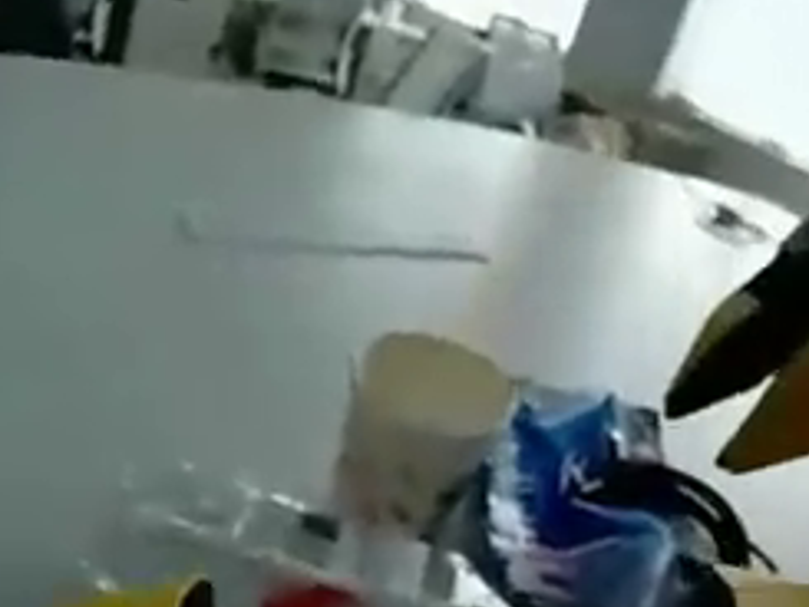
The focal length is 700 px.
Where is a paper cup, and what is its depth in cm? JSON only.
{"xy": [430, 400], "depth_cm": 30.7}
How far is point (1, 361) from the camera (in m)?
0.31
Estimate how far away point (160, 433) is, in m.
0.31
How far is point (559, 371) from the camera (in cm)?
50.4
